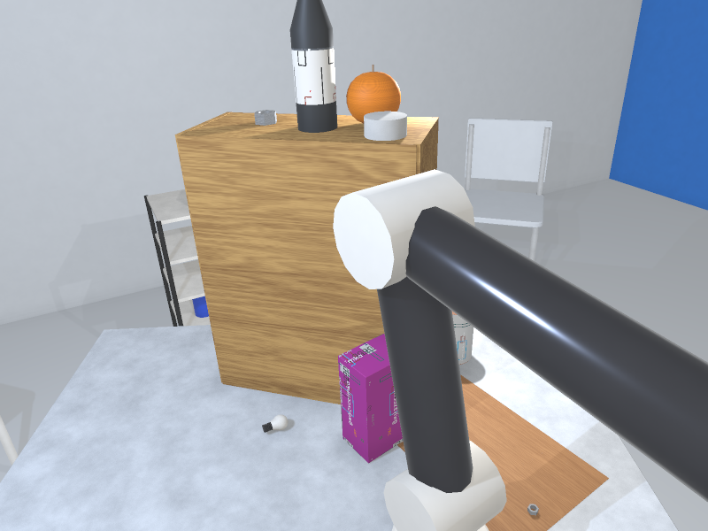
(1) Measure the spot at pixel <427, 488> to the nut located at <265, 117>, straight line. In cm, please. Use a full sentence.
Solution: The spot at pixel <427, 488> and the nut located at <265, 117> are 57.9 cm apart.
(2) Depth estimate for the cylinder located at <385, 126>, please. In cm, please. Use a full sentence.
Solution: Measured from the camera, the cylinder located at <385, 126> is 72.9 cm away.
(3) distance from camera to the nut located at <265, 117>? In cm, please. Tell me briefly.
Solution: The depth of the nut located at <265, 117> is 84.3 cm.
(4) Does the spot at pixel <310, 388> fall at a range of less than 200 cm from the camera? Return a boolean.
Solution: True
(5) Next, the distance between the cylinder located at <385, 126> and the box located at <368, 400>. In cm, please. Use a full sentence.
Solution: The straight-line distance between the cylinder located at <385, 126> and the box located at <368, 400> is 38.9 cm.
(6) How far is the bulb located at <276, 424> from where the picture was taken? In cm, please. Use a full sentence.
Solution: From where the picture was taken, the bulb located at <276, 424> is about 89.9 cm away.
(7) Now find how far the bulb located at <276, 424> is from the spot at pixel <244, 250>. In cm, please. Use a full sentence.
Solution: The direct distance between the spot at pixel <244, 250> and the bulb located at <276, 424> works out to 29.4 cm.
